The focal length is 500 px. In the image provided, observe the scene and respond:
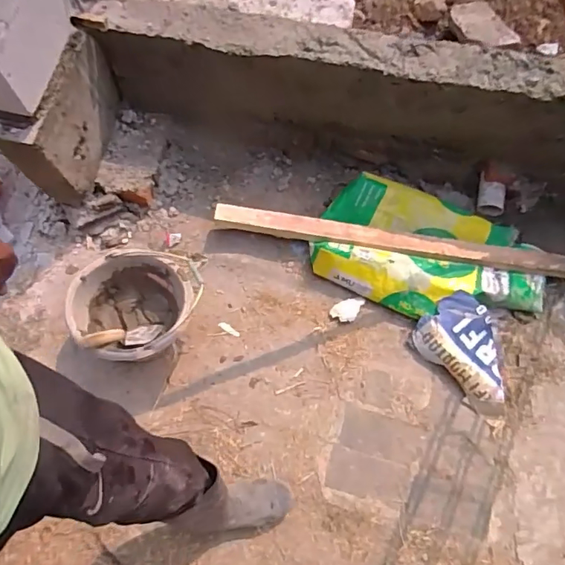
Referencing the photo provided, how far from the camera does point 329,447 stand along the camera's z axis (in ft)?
4.013

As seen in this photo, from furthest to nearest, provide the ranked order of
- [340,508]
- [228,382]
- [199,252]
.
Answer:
[199,252], [228,382], [340,508]

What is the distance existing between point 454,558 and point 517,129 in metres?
1.074

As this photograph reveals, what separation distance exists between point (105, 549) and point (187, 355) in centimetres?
48.2

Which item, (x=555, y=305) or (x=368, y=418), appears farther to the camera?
(x=555, y=305)

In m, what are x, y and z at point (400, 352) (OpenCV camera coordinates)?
(0.317, 0.189, 1.333)

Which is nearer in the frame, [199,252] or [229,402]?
[229,402]

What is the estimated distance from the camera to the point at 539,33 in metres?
1.677

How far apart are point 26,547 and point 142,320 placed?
581mm

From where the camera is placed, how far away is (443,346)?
1283mm

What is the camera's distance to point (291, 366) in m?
1.307

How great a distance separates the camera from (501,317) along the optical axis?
54.21 inches

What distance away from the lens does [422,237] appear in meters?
1.414

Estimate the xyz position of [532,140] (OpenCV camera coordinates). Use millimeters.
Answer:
(673, -381, 1334)

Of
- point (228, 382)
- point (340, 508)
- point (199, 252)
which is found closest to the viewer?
point (340, 508)

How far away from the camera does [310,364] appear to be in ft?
4.297

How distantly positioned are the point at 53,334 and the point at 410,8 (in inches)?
60.48

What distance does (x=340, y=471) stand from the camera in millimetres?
1204

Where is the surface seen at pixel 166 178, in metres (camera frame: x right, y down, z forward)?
(-0.339, -0.304, 1.454)

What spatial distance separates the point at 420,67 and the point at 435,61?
4.3cm

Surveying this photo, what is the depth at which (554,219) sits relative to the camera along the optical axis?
1.585 meters

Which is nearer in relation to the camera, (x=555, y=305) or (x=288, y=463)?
(x=288, y=463)

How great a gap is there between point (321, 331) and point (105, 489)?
0.805m
